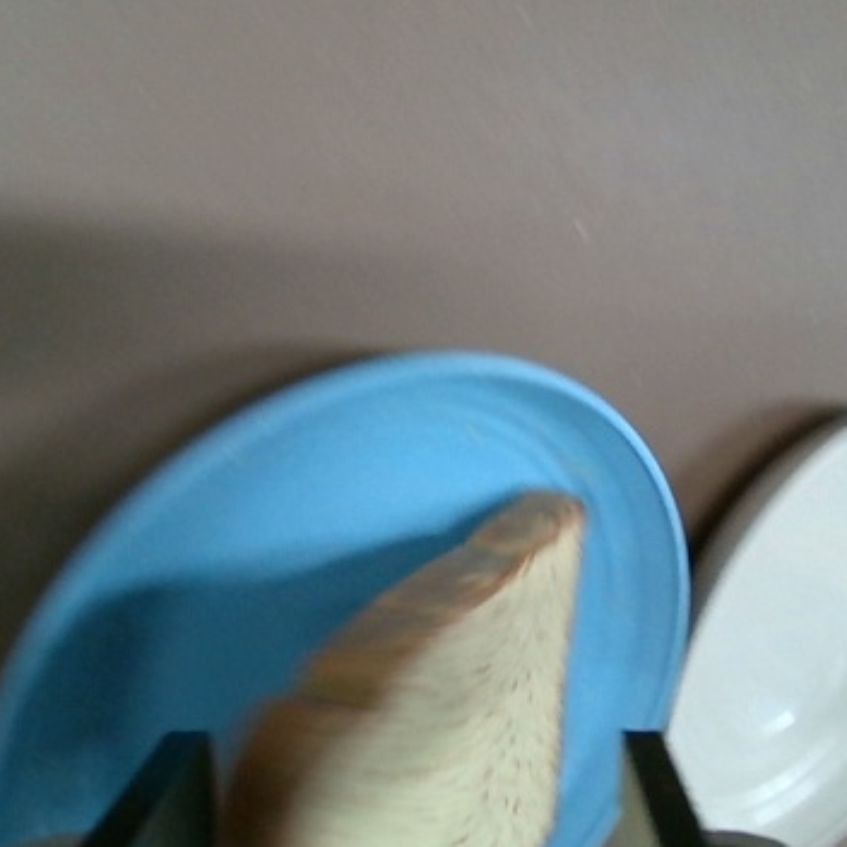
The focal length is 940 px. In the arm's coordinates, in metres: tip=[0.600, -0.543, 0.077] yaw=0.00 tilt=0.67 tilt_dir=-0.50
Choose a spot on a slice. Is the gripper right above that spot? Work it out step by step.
Slice: pixel (395, 785)
Going straight down, the gripper lands at: (416, 769)
Error right in the picture ≈ -0.006 m
Error up in the picture ≈ 0.001 m
Picture right, in the arm's axes = (cos(yaw), sin(yaw)) = (cos(0.00), sin(0.00)) = (1.000, 0.000)
Picture up, in the arm's axes = (-sin(yaw), cos(yaw)) = (0.000, 1.000)
Move = error right × picture right + error up × picture up = -0.006 × (1.000, 0.000) + 0.001 × (0.000, 1.000) = (-0.006, 0.001) m
Goal = tip + move = (0.600, -0.543) + (-0.006, 0.001) = (0.594, -0.542) m
Length of the move = √((-0.006)² + 0.001²) = 0.006 m
Lined up (within 0.02 m)? 0.006 < 0.02, so yes
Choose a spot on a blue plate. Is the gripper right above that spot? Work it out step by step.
Blue plate: pixel (191, 609)
Going straight down, the gripper lands at: (416, 769)
Error right in the picture ≈ -0.016 m
Error up in the picture ≈ 0.001 m
Picture right, in the arm's axes = (cos(yaw), sin(yaw)) = (cos(0.00), sin(0.00)) = (1.000, 0.000)
Picture up, in the arm's axes = (-sin(yaw), cos(yaw)) = (0.000, 1.000)
Move = error right × picture right + error up × picture up = -0.016 × (1.000, 0.000) + 0.001 × (0.000, 1.000) = (-0.016, 0.001) m
Goal = tip + move = (0.600, -0.543) + (-0.016, 0.001) = (0.584, -0.542) m
Length of the move = √((-0.016)² + 0.001²) = 0.016 m
Lined up (within 0.02 m)? 0.016 < 0.02, so yes
